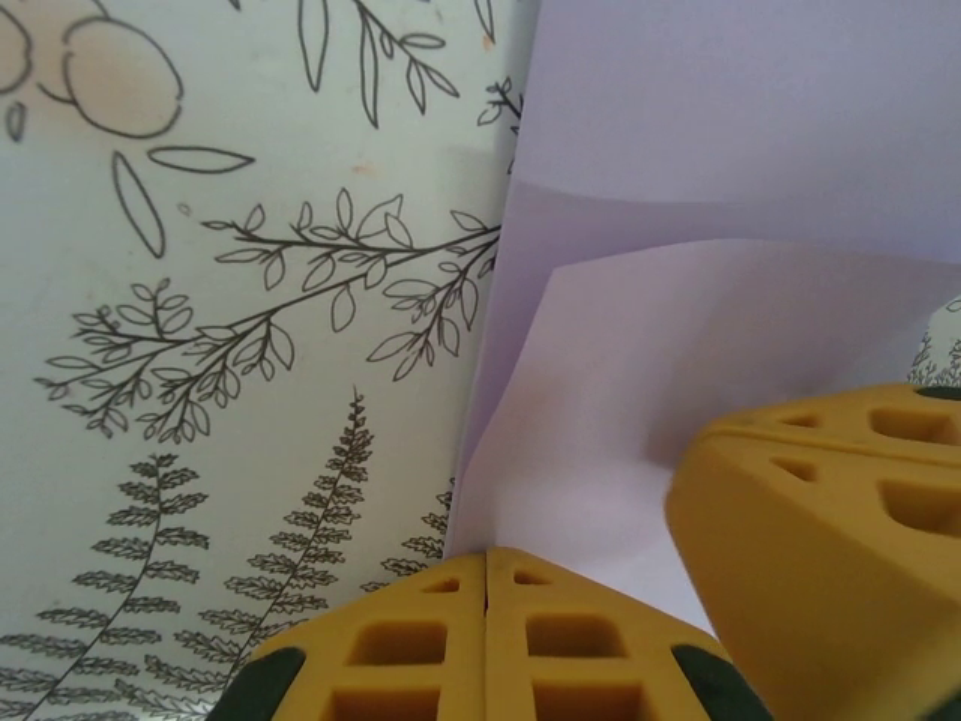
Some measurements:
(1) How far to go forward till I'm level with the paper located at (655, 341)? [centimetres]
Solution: 0.9 centimetres
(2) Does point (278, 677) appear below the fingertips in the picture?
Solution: yes
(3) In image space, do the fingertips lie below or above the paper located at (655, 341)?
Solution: below
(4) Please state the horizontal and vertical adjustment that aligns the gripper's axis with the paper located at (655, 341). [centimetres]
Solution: 2.4 centimetres right, then 3.8 centimetres up
